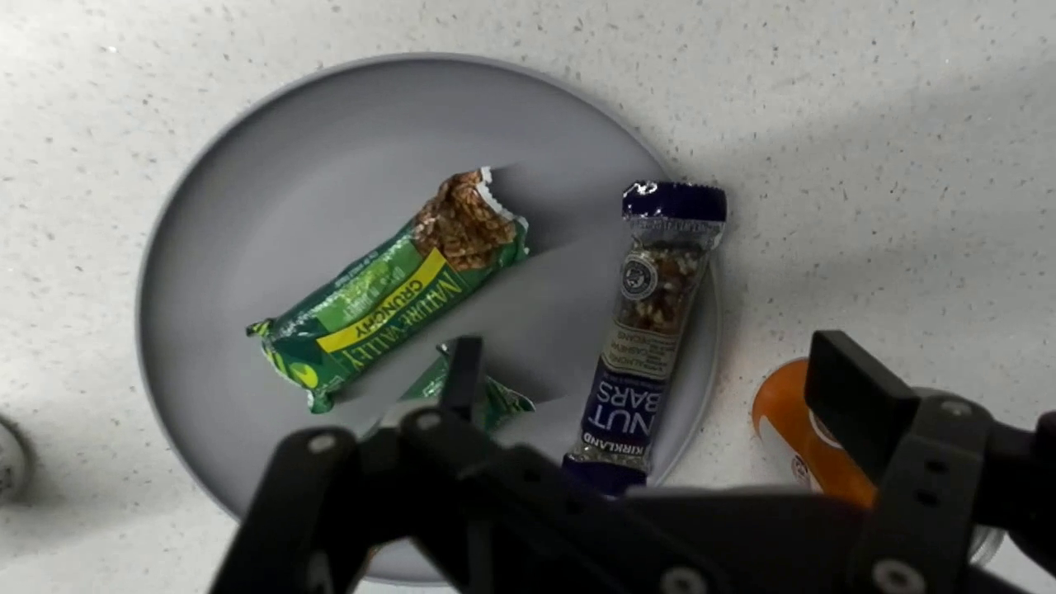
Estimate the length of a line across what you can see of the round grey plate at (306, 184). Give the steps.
Real size ≈ 21.7 cm
Edge pixels: (139, 317), (624, 231)
Size in pixels = sqrt((624 - 139)^2 + (317 - 231)^2) = 493 px
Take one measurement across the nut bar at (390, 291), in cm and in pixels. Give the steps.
Real size ≈ 12.6 cm
Edge pixels: (280, 374), (503, 208)
Size in pixels = sqrt((503 - 280)^2 + (374 - 208)^2) = 278 px
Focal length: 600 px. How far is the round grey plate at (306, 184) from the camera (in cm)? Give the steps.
Depth = focal length * real size / size in pixels = 600 * 21.7 / 493 = 26.4 cm
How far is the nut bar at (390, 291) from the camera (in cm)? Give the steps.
Depth = focal length * real size / size in pixels = 600 * 12.6 / 278 = 27.2 cm
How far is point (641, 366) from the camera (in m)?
0.282
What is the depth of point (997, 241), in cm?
30.9
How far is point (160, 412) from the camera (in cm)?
27.3
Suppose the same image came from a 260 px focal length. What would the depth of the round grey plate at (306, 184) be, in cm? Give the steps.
Depth = focal length * real size / size in pixels = 260 * 21.7 / 493 = 11.4 cm
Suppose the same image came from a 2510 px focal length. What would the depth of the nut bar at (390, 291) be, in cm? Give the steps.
Depth = focal length * real size / size in pixels = 2510 * 12.6 / 278 = 113.8 cm
